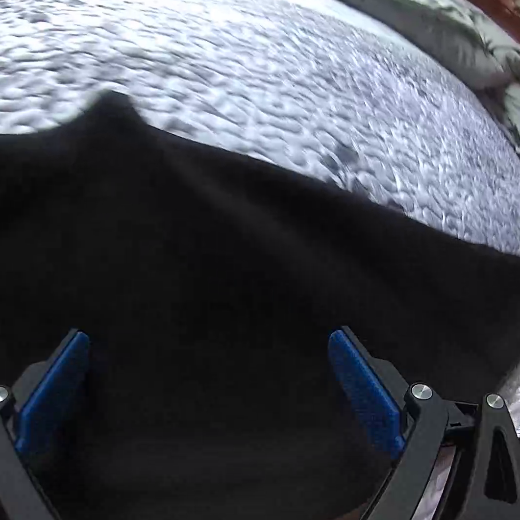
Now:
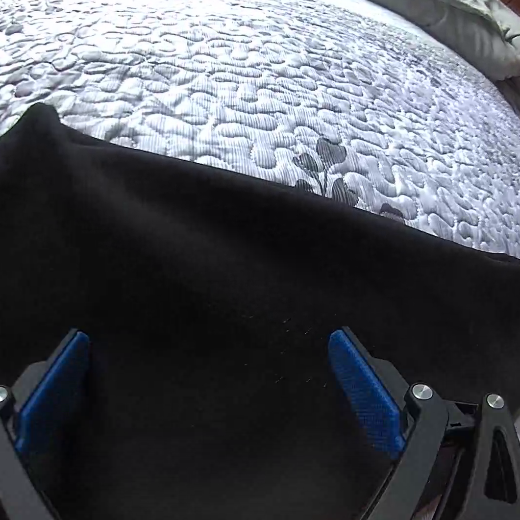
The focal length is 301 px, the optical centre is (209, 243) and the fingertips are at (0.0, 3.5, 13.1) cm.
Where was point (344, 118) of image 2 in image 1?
[353, 125]
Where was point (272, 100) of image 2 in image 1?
[295, 106]
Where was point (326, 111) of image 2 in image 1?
[338, 119]
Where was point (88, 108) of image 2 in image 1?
[140, 100]
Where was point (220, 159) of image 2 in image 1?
[265, 156]
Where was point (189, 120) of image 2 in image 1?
[233, 120]
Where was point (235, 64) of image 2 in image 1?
[259, 71]
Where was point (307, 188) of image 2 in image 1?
[333, 183]
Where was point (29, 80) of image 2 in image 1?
[71, 68]
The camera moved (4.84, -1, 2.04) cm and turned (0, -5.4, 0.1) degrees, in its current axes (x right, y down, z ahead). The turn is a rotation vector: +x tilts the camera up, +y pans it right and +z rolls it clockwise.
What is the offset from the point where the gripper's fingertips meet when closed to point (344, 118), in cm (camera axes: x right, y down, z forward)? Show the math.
In image 1: (353, 125)
Lens distortion: too large to triangulate
Estimated depth ≈ 21.4 cm
Right of the camera ≈ 11.1 cm
Down from the camera ≈ -10.3 cm
Offset = (right, down, depth) - fingertips = (11.1, -10.3, 21.4) - (0.0, 3.5, 13.1) = (11.1, -13.8, 8.3) cm
Would closing now pinch that exact spot? no
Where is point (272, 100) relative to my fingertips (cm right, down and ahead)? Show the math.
In image 1: (295, 106)
Lens distortion: too large to triangulate
Estimated depth ≈ 20.6 cm
Right of the camera ≈ 4.8 cm
Down from the camera ≈ -10.8 cm
Offset = (right, down, depth) - fingertips = (4.8, -10.8, 20.6) - (0.0, 3.5, 13.1) = (4.8, -14.3, 7.5) cm
Would closing now pinch that exact spot? no
